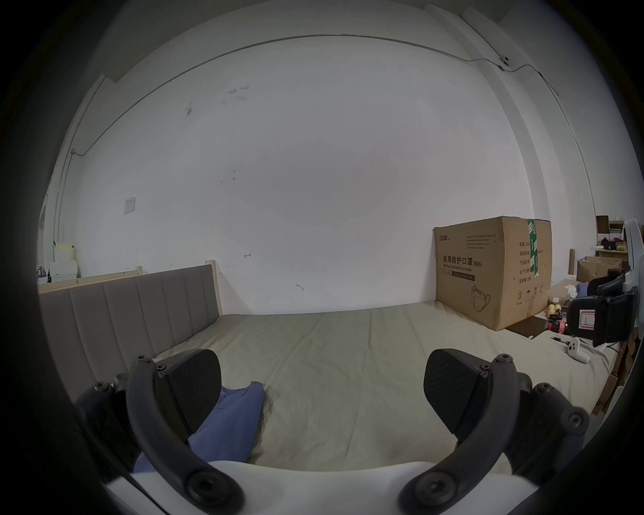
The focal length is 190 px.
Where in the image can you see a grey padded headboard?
[131,314]

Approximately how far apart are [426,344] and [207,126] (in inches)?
79.97

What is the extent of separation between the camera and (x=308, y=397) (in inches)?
16.68

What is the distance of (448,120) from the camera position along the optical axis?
1.069m

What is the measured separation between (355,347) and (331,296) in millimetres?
508

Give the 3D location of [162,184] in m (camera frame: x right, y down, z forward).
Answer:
(-1.361, -0.628, 1.164)

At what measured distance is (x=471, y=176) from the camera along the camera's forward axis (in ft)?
3.606

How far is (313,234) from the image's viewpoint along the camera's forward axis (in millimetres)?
1165

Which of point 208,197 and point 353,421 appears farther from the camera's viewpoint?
point 208,197

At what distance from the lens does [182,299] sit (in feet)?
2.621

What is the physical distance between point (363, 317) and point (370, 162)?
0.968 metres

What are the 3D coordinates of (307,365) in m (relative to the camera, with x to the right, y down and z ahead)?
(-0.051, 0.370, 0.587)

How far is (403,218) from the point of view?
1145 mm

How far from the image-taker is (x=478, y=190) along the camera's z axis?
1.105m

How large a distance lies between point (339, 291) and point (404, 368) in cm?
70.8

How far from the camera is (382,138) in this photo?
111.2 cm

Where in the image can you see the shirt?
(230, 427)

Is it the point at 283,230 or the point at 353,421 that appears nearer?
the point at 353,421

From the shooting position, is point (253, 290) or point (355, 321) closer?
point (355, 321)
